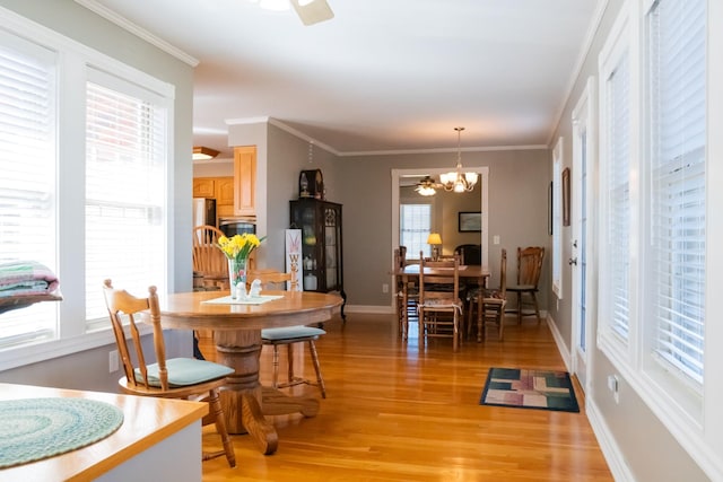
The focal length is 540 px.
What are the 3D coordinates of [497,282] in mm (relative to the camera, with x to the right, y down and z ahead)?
(1938, 595, 7688)

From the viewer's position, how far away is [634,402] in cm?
221

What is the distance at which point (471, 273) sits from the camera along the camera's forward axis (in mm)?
5715

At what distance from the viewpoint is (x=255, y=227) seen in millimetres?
5855

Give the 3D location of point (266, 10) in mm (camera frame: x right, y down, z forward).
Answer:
(-541, -1306, 3061)

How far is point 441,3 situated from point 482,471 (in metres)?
2.44

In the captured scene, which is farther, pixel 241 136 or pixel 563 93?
pixel 241 136

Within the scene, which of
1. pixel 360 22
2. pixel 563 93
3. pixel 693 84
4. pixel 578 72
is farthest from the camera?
pixel 563 93

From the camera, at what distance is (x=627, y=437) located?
7.57ft

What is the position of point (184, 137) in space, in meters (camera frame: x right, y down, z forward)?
(-1.27, -0.74, 3.86)

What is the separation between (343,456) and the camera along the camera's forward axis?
2.68 m

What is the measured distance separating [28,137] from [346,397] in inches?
95.2

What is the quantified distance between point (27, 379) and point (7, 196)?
90 centimetres

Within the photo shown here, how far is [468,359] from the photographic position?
190 inches

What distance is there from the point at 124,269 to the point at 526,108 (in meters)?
3.97

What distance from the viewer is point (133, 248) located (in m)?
3.45

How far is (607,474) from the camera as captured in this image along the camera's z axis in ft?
8.14

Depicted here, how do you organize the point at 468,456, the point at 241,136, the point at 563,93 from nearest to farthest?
the point at 468,456
the point at 563,93
the point at 241,136

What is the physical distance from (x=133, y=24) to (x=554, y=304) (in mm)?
5066

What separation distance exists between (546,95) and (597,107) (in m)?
1.69

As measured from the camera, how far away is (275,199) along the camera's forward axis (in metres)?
5.93

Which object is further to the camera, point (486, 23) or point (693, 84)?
point (486, 23)

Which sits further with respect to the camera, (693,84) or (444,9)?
(444,9)
